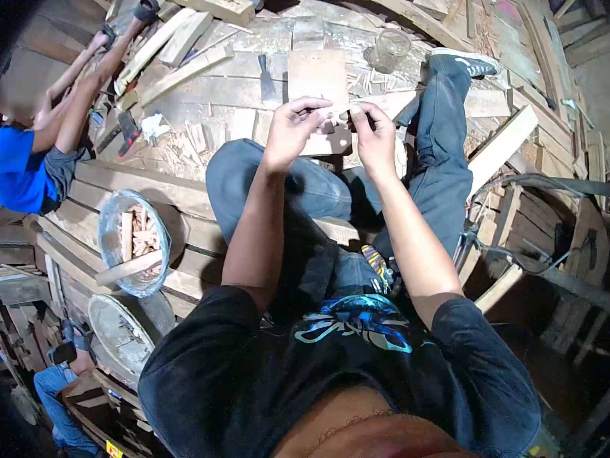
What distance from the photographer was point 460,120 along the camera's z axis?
49.2 cm

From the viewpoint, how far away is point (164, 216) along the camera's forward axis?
1.826 ft

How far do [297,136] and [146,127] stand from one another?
70.5 cm

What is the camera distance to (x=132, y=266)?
44.8cm

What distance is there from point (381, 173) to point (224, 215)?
0.949 feet

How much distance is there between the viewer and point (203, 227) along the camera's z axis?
1.892 ft

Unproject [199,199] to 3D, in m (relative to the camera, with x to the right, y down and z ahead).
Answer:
(-0.281, -0.075, 0.571)

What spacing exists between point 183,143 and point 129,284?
471 mm

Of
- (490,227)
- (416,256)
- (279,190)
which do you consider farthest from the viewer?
(490,227)

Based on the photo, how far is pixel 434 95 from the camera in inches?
19.93

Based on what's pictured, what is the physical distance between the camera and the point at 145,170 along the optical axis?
690 mm

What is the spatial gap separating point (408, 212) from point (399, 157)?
0.964ft

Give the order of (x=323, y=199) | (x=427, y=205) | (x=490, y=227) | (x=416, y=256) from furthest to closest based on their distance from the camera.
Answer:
(x=490, y=227) → (x=323, y=199) → (x=427, y=205) → (x=416, y=256)

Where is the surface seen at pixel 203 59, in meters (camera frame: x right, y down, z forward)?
(-0.379, -0.599, 0.616)

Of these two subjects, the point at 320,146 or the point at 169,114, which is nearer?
the point at 320,146

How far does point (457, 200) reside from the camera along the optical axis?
1.476ft

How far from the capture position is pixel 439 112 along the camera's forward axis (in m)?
0.50

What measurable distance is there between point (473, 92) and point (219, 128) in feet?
2.98

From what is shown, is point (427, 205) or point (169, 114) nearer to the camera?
point (427, 205)

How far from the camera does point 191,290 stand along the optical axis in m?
0.64

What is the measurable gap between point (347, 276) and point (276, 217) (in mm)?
183

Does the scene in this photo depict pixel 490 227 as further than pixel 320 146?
Yes

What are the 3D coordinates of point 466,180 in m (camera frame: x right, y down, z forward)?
(0.379, -0.115, 0.447)
